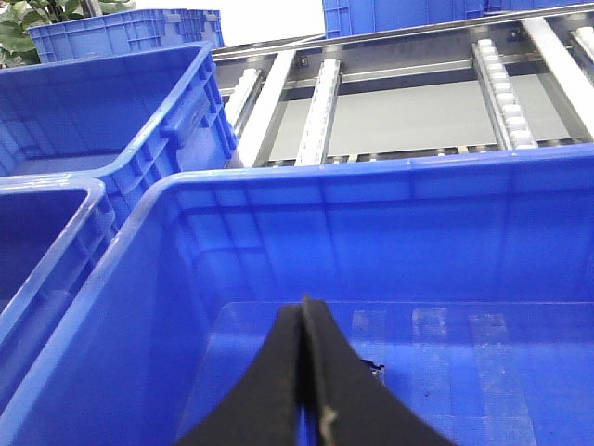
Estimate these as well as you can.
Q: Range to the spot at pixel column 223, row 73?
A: 99.2 centimetres.
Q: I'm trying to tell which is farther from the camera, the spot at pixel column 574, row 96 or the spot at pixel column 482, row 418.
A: The spot at pixel column 574, row 96.
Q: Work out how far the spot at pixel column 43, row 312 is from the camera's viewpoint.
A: 32.1 centimetres.
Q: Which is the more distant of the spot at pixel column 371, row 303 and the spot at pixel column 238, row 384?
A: The spot at pixel column 371, row 303.
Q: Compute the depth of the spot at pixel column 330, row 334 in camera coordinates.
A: 9.6 centimetres.
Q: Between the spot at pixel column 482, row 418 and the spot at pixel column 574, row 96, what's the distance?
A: 47.8 centimetres.
